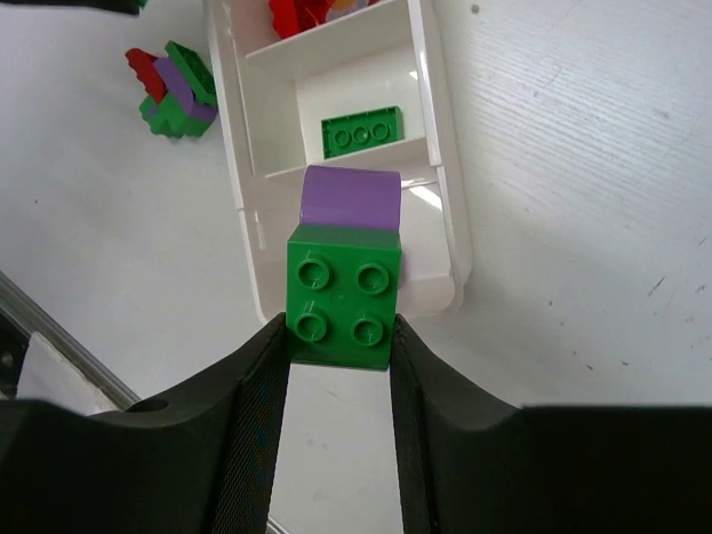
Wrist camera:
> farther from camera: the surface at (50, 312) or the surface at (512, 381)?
The surface at (50, 312).
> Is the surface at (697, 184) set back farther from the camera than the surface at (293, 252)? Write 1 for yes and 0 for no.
1
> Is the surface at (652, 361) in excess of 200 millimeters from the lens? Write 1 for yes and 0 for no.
1
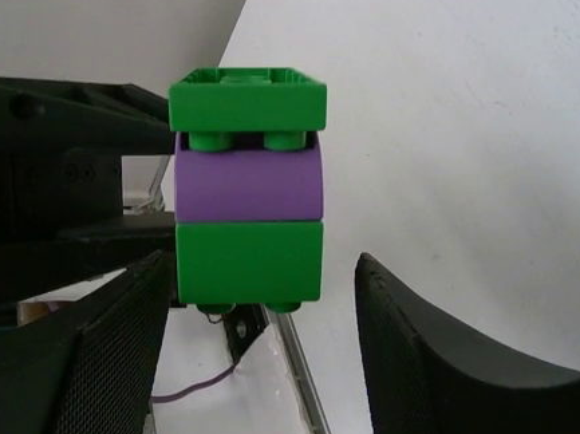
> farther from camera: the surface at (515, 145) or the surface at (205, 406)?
The surface at (205, 406).
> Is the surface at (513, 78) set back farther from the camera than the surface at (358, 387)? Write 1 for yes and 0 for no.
0
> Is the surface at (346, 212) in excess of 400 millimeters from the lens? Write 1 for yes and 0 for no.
1
